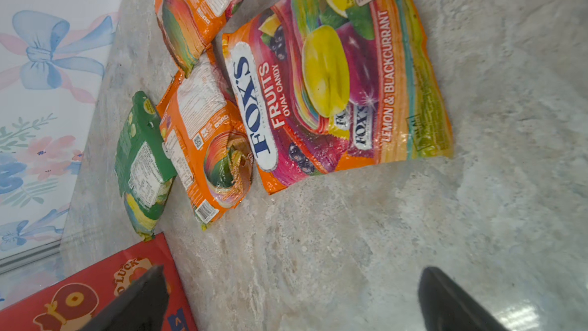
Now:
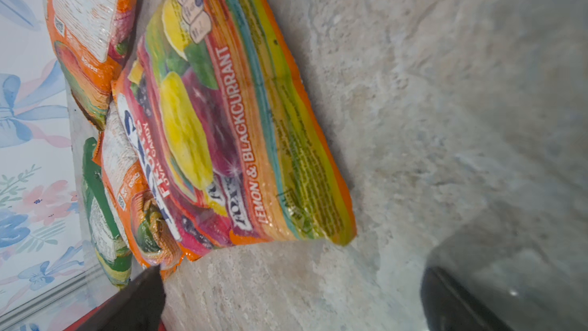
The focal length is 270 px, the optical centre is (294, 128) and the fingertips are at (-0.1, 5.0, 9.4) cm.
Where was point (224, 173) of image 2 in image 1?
[358, 102]
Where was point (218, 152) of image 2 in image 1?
[358, 86]
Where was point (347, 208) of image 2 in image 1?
[450, 136]
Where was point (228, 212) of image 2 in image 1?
[351, 134]
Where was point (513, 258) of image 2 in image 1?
[568, 165]
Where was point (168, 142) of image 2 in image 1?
[304, 79]
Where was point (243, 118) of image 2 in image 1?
[392, 61]
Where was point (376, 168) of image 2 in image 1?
[474, 111]
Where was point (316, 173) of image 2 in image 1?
[437, 106]
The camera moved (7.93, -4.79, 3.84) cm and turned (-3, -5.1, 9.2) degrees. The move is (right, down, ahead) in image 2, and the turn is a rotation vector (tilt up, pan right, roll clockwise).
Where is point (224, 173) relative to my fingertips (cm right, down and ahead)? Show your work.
In image 1: (358, 102)
Lens distortion: small
With the camera's turn undone = (358, 102) rotated by (3, 5.1, -9.2) degrees = (378, 75)
Parallax in x = 378 - 224 = 154 px
Pixels from centre = 378 - 294 = 84 px
Depth = (focal length * move right - pixels from centre * move ahead) / parallax = (270 * 7.93 - 84 * 3.84) / 154 = (2141.1 - 322.56) / 154 = 1818.54 / 154 = 11.8 cm
Right of the camera: about -3.0 cm
Down from the camera: about 1.8 cm
Offset = (right, down, depth) - fingertips = (-3.0, 1.8, 11.8) - (-0.1, 5.0, 9.4) = (-2.9, -3.2, 2.4) cm
If I closed now, would that point be between the fingertips? no
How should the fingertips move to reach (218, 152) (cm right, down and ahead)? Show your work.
In image 1: (358, 86)
Lens distortion: small
With the camera's turn undone = (358, 86) rotated by (3, 5.1, -9.2) degrees = (376, 58)
Parallax in x = 376 - 218 = 158 px
Pixels from centre = 376 - 294 = 82 px
Depth = (focal length * move right - pixels from centre * move ahead) / parallax = (270 * 7.93 - 82 * 3.84) / 158 = (2141.1 - 314.88) / 158 = 1826.22 / 158 = 11.6 cm
Right of the camera = (x - centre x) * depth / focal length = (218 - 294) * 11.6 / 270 = -3.3 cm
Down from the camera = (y - centre y) * depth / focal length = (152 - 128) * 11.6 / 270 = 1.0 cm
Offset = (right, down, depth) - fingertips = (-3.3, 1.0, 11.6) - (-0.1, 5.0, 9.4) = (-3.2, -4.0, 2.2) cm
If I closed now, would that point be between the fingertips? no
